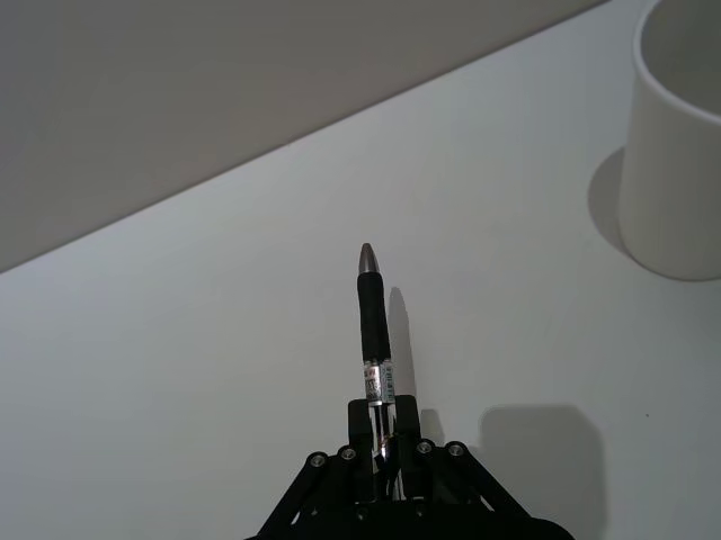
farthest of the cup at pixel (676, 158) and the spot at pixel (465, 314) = spot at pixel (465, 314)
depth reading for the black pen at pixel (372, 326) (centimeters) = 18.3
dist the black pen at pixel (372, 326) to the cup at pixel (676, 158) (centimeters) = 12.6
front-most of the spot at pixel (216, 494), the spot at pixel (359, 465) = spot at pixel (359, 465)
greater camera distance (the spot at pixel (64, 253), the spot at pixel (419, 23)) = spot at pixel (64, 253)
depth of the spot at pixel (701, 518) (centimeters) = 17.6
